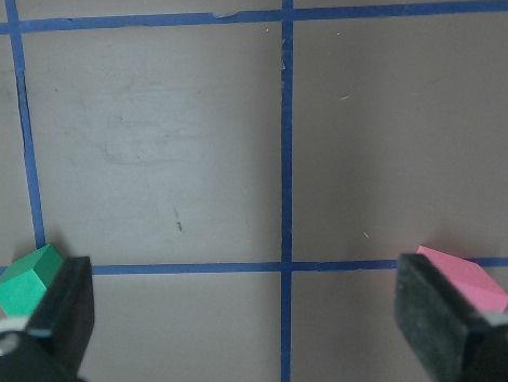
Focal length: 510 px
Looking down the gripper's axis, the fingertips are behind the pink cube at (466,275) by 26.6 centimeters.
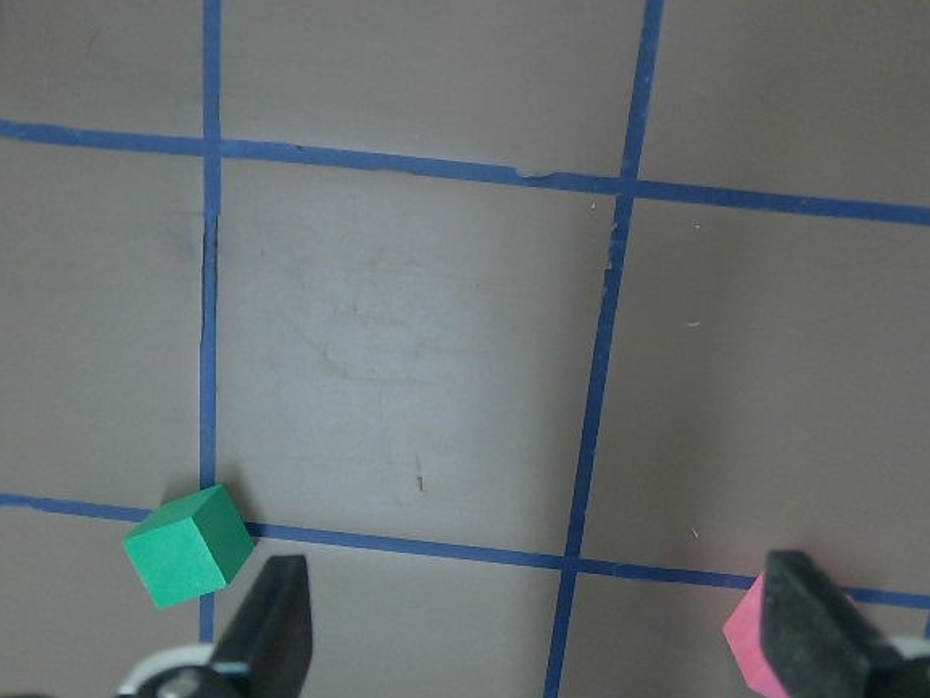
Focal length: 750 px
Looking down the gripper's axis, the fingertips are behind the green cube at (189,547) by 25.7 centimeters.
